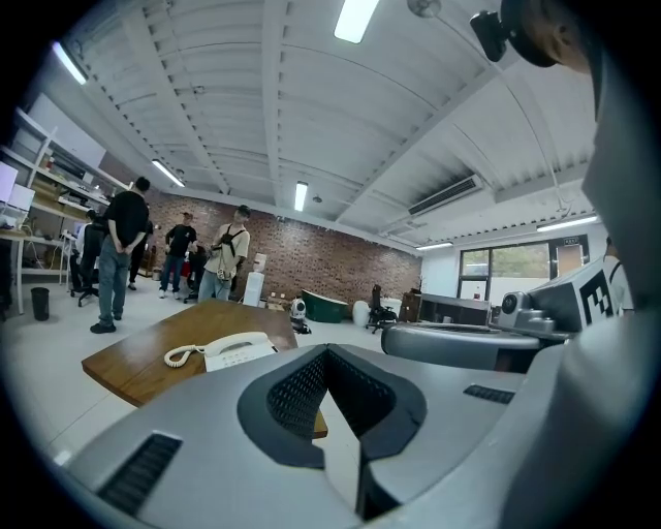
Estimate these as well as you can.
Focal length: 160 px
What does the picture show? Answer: A fisheye view over a grey gripper shows a wooden table with a white corded telephone, and several people standing in a large room with a brick wall.
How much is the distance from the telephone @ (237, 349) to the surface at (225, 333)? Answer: 0.28 meters
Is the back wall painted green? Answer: No, the back wall is brown brick.
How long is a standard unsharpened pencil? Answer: About 19 cm
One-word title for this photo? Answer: Workshop
